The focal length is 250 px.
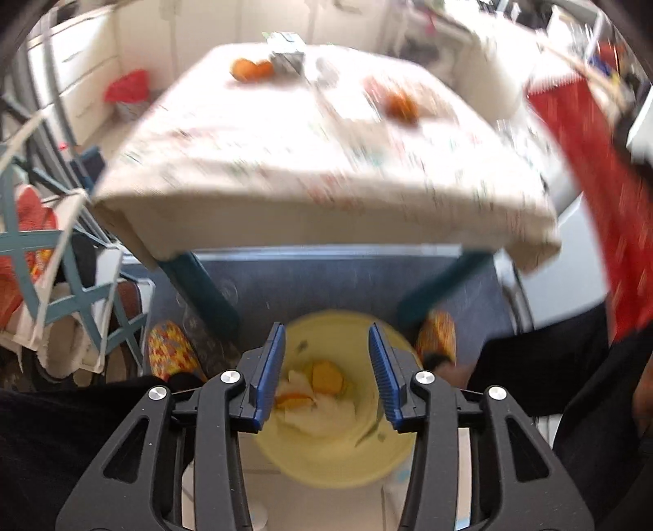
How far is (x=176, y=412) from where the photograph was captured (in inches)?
2.34

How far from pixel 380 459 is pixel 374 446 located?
4.6cm

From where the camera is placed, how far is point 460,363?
54.5 centimetres

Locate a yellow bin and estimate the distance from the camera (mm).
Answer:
(334, 458), 295 mm

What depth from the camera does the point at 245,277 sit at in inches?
22.88

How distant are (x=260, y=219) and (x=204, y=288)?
20.9cm

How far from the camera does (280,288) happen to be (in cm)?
58.2

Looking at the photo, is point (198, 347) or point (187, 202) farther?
point (198, 347)

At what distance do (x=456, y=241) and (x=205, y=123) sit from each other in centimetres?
26.7

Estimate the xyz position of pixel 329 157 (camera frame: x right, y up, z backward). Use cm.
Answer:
(0.4, 8.3, -18.1)

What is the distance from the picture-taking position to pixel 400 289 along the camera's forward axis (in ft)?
2.064

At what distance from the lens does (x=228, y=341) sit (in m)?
0.500

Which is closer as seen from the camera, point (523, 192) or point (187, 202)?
point (187, 202)

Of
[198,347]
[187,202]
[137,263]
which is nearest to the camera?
[187,202]

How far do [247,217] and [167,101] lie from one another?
22.4 cm

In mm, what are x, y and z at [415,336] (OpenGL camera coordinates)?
(217, -169, -557)

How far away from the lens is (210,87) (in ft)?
0.794

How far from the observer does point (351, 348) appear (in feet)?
1.268
